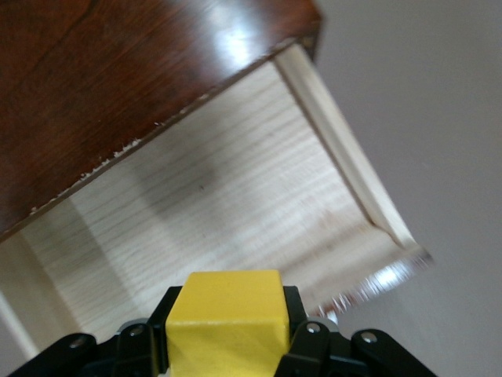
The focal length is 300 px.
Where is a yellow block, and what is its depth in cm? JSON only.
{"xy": [227, 325], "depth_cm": 12.0}
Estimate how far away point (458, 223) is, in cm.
37.7
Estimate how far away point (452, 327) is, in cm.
37.9
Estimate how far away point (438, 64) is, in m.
0.374
